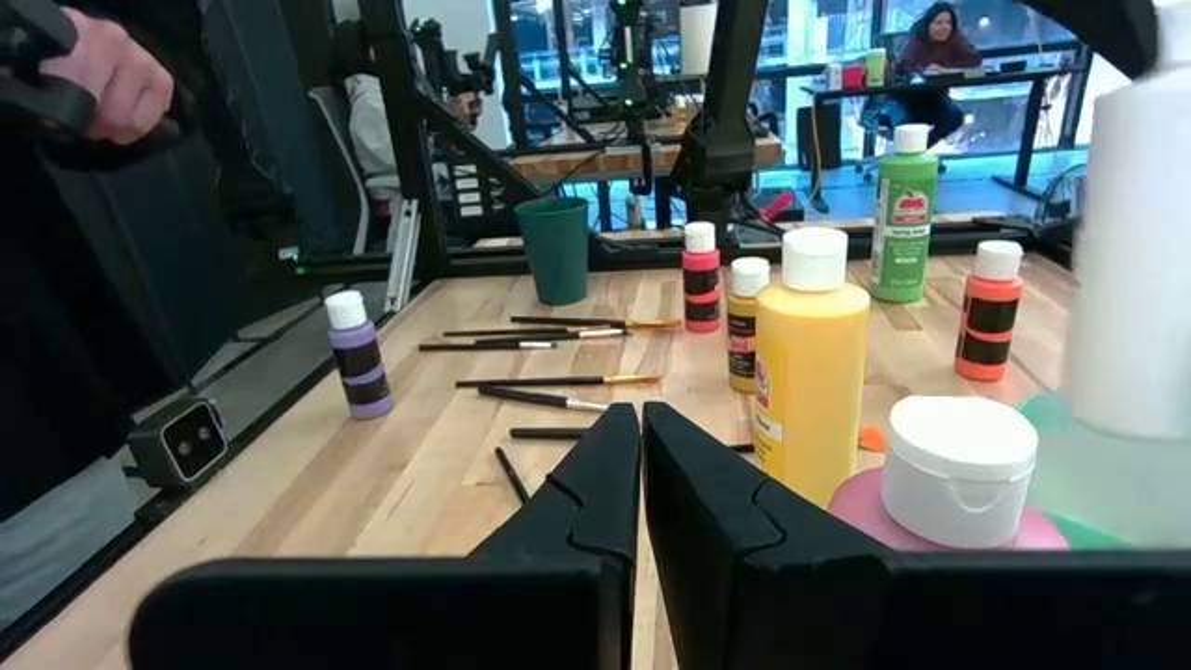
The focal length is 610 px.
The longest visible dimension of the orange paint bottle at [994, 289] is 0.103 m.
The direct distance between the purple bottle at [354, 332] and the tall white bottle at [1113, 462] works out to 0.451 m.
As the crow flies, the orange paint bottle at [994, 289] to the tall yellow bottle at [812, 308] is 0.251 m.
